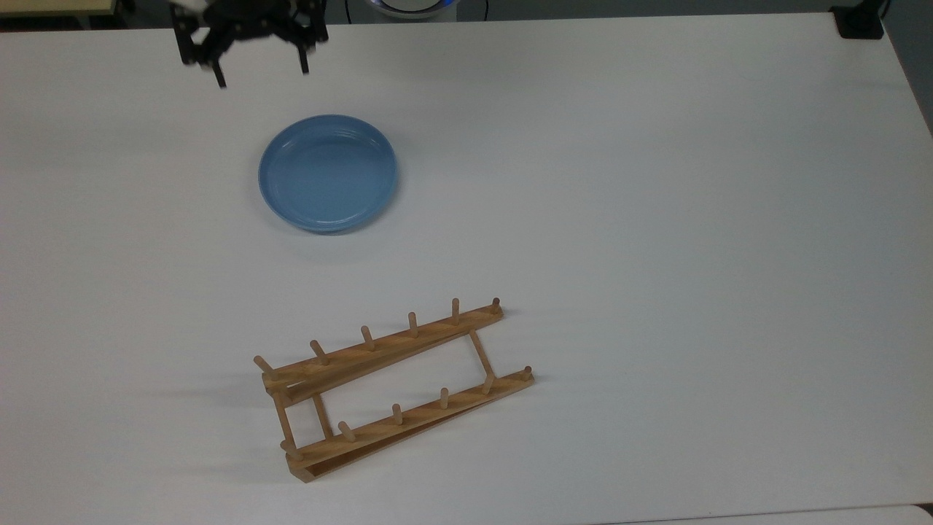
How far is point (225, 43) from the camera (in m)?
0.656
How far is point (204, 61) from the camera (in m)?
0.682
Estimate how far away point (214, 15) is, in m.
0.630
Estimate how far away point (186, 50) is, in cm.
65.5
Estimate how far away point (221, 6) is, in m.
0.598
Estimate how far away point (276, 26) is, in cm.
65.7
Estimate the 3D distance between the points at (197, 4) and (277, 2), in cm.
10.9
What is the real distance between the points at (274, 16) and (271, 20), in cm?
0.5
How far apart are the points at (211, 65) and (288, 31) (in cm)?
8.9
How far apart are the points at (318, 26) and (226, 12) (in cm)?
10.4
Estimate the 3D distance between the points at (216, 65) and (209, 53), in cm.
1.6
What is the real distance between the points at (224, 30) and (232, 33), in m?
0.010
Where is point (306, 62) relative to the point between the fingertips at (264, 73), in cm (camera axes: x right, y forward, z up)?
5.0, -0.9, 0.9
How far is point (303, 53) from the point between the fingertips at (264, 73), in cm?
5.7
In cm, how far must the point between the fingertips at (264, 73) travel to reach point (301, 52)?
5.7
